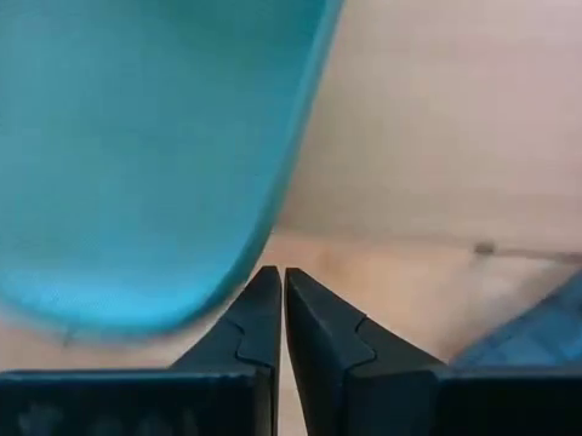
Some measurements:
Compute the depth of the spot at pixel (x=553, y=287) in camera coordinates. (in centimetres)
25.6
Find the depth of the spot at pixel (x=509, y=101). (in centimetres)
26.2
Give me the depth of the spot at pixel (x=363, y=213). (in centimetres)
25.4
